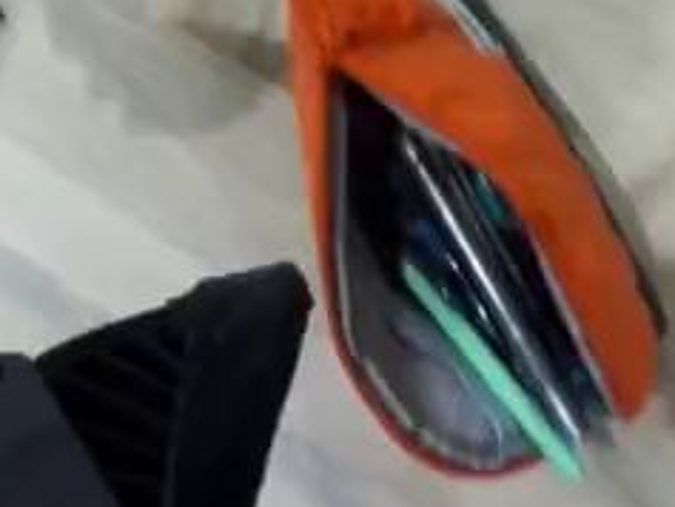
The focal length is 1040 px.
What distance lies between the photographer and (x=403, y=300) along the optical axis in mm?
439

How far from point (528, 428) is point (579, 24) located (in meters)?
0.175

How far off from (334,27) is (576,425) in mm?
176

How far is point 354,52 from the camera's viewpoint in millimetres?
378

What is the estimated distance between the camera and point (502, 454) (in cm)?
40.6

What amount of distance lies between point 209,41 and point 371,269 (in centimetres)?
14.6

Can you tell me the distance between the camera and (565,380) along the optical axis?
1.329ft

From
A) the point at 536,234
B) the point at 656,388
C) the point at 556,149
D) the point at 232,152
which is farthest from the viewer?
the point at 232,152

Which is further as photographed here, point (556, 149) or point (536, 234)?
point (556, 149)

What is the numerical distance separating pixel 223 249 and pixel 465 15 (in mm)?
168

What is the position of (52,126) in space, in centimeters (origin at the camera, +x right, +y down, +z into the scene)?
(-13.5, -6.2, 53.8)

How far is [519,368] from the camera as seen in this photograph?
41.2 centimetres

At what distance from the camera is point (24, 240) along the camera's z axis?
1.801 ft

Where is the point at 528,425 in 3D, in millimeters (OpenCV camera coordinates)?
(75, 69, 409)

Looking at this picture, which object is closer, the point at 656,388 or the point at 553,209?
the point at 553,209

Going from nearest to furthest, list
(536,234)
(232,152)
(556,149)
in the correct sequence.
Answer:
(536,234) < (556,149) < (232,152)

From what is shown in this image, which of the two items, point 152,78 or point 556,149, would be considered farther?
point 152,78

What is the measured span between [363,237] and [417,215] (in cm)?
2.5

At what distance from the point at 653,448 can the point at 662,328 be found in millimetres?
54

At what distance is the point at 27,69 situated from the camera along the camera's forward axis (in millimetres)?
541

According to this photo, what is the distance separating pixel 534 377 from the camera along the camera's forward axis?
40.5 cm

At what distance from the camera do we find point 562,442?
1.323 feet

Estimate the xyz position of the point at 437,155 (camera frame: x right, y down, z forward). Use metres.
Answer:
(0.041, -0.040, 0.422)
